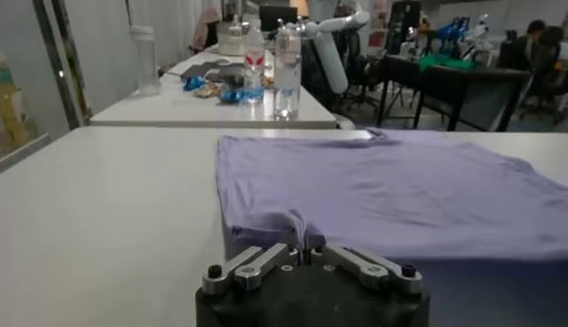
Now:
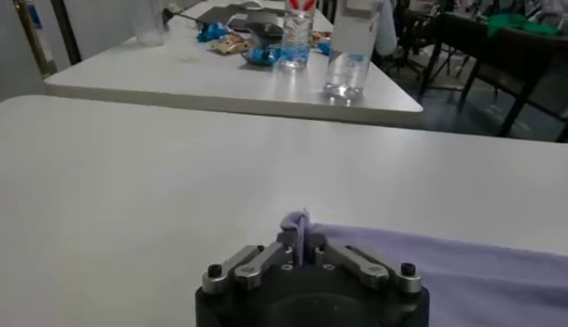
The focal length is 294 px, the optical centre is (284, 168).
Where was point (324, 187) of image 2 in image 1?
[264, 155]
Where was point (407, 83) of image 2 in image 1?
[366, 116]
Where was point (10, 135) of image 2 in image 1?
[82, 147]
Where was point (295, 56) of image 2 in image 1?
[254, 95]
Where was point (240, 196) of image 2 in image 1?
[220, 161]
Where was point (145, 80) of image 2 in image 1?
[153, 115]
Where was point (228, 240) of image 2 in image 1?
[215, 175]
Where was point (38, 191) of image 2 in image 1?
[111, 167]
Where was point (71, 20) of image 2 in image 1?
[69, 83]
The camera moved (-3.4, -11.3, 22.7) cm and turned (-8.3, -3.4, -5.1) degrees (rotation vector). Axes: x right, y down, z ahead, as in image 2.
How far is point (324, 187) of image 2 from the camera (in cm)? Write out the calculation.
Match in image 1: (264, 155)
Lens distortion: small
With the camera's turn undone = (264, 155) rotated by (8.3, 3.4, 5.1) degrees = (284, 111)
Parallax in y = 111 - 187 = -76 px
Pixels from centre = 111 - 168 = -57 px
Depth = (focal length × move down - pixels from centre × move ahead) / parallax = (294 × (-11.3) - (-57) × 22.7) / (-76) = (-3322.2 - (-1293.9)) / (-76) = -2028.3 / (-76) = 26.7 cm
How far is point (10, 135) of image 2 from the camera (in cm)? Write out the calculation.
Match in image 1: (82, 147)
Lens distortion: small
With the camera's turn undone = (82, 147) rotated by (8.3, 3.4, 5.1) degrees = (107, 88)
Parallax in x = 107 - 10 = 97 px
Pixels from centre = 107 - 284 = -177 px
Depth = (focal length × move right - pixels from centre × move ahead) / parallax = (294 × (-3.4) - (-177) × 22.7) / 97 = (-999.6 - (-4017.9)) / 97 = 3018.3 / 97 = 31.1 cm
